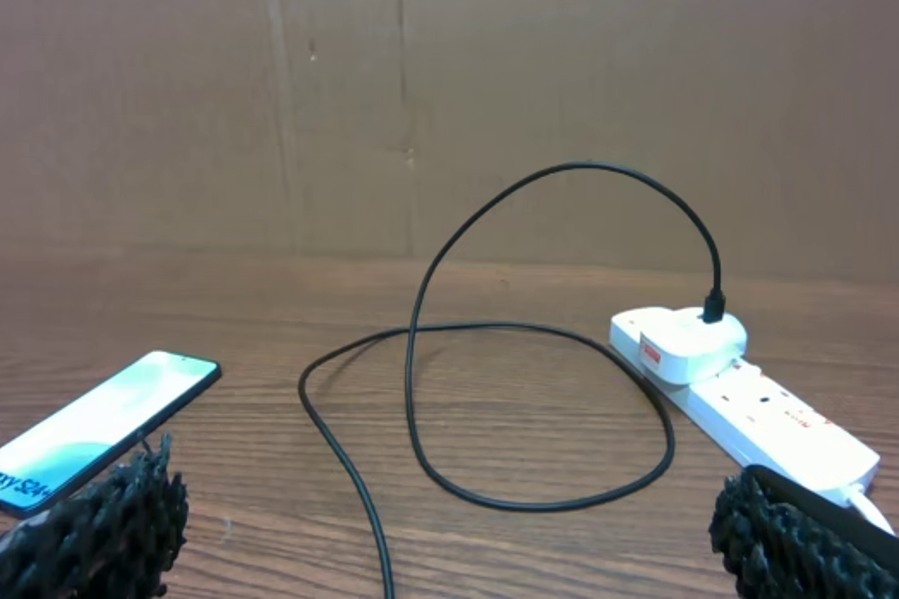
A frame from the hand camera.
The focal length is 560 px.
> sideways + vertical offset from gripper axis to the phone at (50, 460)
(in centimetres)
left 26 and down 17
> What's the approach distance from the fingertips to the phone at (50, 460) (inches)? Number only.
8
